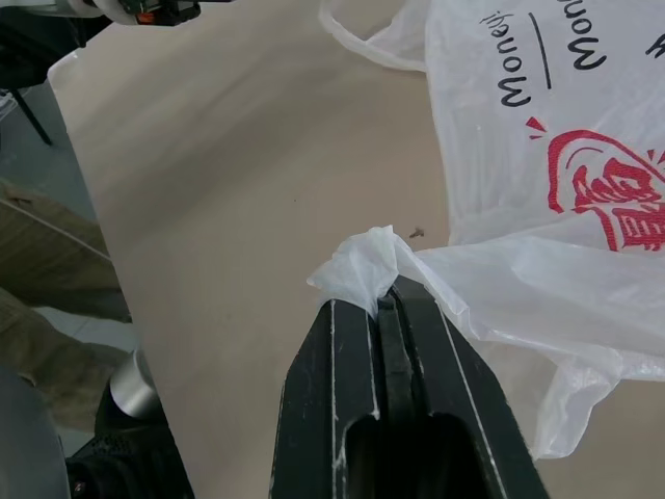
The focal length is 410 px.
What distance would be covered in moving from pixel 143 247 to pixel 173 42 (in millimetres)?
289

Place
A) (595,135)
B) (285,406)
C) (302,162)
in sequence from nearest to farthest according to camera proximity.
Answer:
(285,406) → (595,135) → (302,162)

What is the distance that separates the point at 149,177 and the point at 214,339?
17.8 cm

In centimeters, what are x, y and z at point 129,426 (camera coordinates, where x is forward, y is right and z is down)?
(38.4, -18.6, 16.6)

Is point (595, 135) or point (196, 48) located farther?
point (196, 48)

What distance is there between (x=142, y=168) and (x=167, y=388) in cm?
20.5

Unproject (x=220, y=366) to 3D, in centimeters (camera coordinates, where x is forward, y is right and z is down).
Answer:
(22.8, -5.9, 6.5)

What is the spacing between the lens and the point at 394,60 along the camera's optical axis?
300mm

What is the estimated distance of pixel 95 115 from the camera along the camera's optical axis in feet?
1.459

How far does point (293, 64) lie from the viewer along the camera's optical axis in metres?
0.347

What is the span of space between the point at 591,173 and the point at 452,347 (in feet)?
0.540

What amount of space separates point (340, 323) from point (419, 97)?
9.33 inches

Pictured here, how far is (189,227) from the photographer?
29.3cm

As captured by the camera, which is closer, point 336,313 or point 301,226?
point 336,313

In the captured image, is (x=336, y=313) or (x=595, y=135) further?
(x=595, y=135)

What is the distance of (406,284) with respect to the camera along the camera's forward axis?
86 mm

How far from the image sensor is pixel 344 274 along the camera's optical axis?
0.275ft

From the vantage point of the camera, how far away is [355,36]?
33.2 centimetres

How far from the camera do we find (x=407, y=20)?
315 mm

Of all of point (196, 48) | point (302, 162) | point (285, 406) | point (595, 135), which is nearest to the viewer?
point (285, 406)

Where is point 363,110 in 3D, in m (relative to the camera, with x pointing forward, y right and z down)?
(0.286, 0.025, -0.097)

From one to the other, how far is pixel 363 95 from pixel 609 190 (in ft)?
0.571

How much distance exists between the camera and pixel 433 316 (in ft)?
0.239
